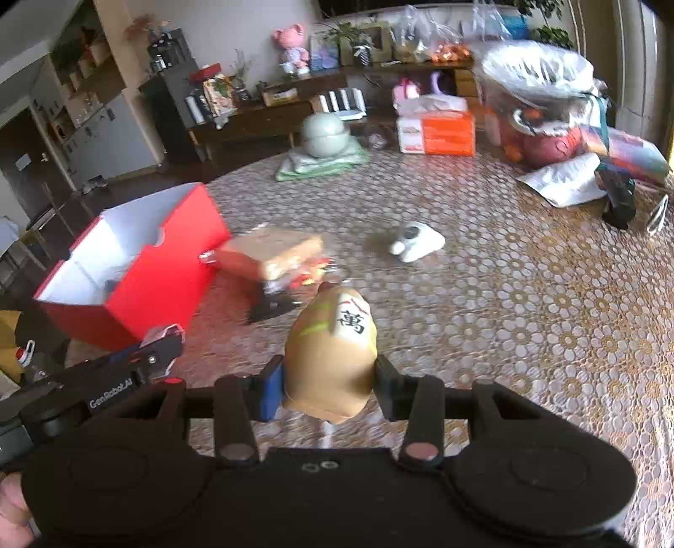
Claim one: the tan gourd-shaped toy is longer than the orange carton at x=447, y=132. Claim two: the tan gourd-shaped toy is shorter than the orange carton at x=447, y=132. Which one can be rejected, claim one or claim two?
claim one
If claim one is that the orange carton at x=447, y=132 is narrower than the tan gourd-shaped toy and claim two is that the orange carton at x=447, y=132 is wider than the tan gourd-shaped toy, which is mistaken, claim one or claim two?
claim one
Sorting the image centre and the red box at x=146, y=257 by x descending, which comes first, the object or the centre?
the centre
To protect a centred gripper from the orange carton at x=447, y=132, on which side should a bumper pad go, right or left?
right
